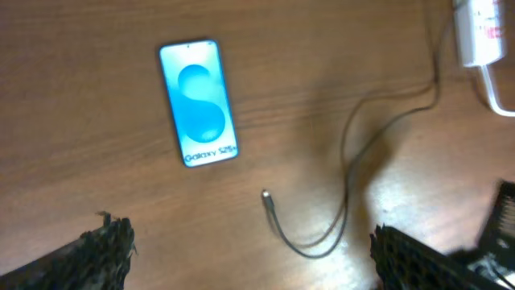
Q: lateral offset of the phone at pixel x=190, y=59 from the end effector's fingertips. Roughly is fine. Left by 9 centimetres
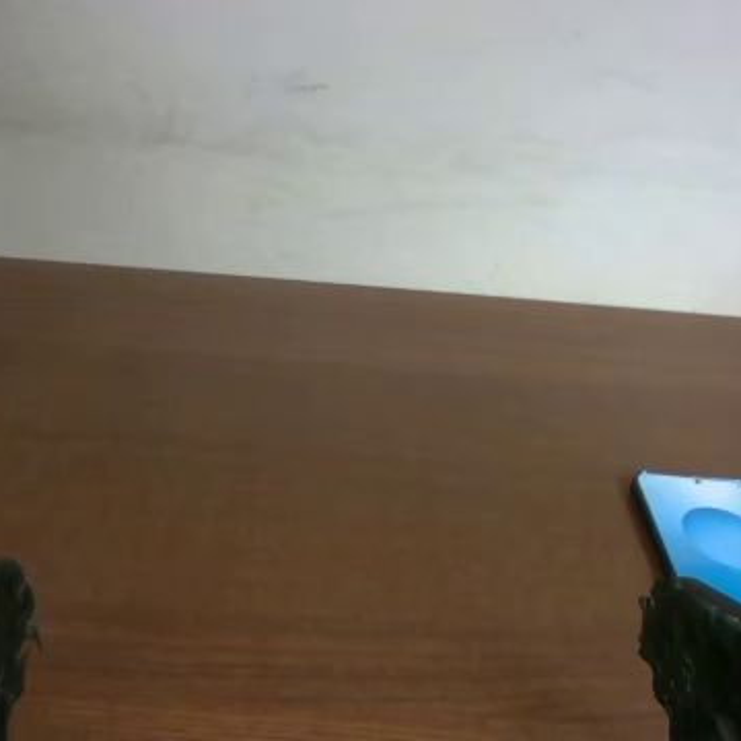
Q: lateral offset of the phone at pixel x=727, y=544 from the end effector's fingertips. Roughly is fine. Right by 20 centimetres
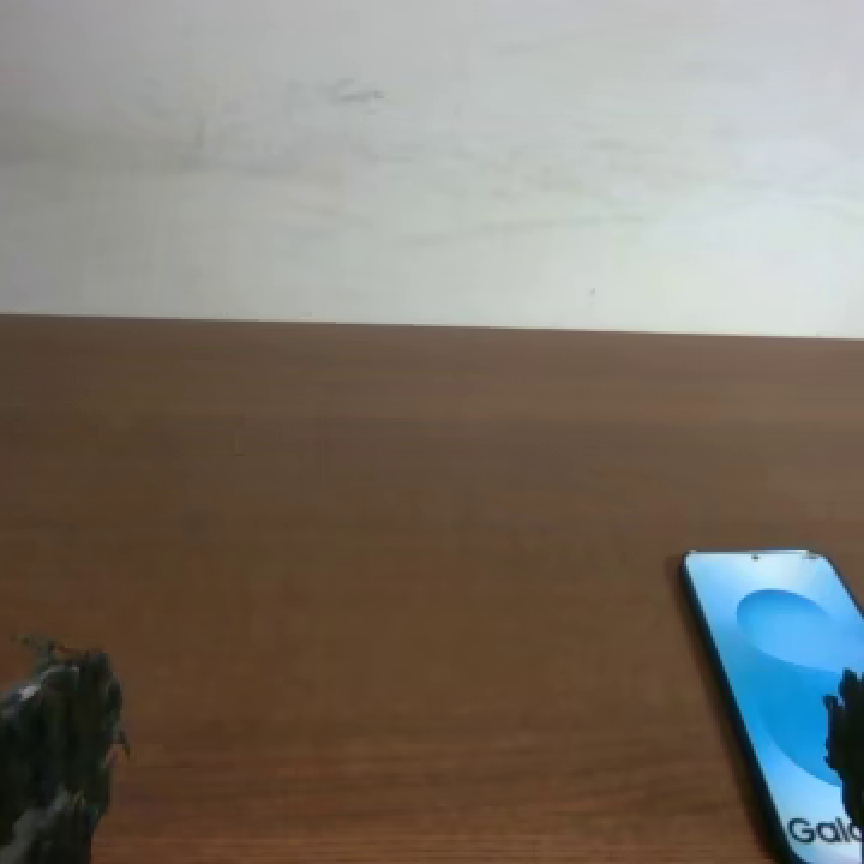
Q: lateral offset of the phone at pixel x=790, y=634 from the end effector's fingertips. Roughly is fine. Right by 13 centimetres
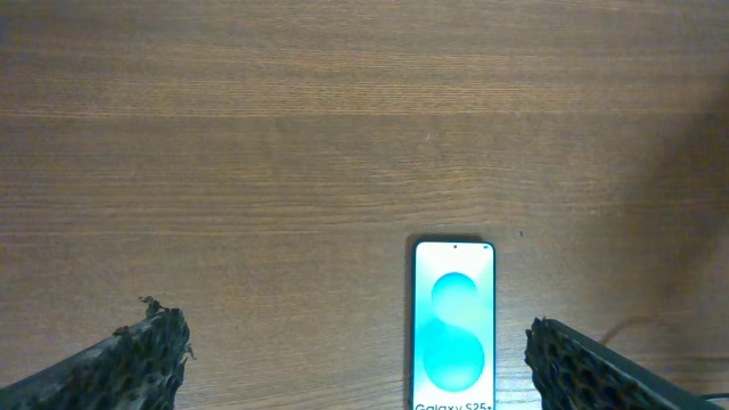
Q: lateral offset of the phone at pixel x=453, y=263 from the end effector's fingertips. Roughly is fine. Right by 8 centimetres
